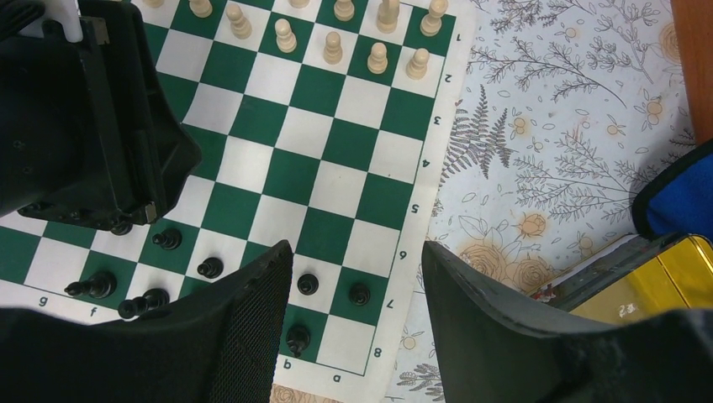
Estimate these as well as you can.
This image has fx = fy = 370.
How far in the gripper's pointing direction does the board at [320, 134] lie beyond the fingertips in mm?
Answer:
about 144 millimetres
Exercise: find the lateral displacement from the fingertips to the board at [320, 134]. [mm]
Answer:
30 millimetres to the left
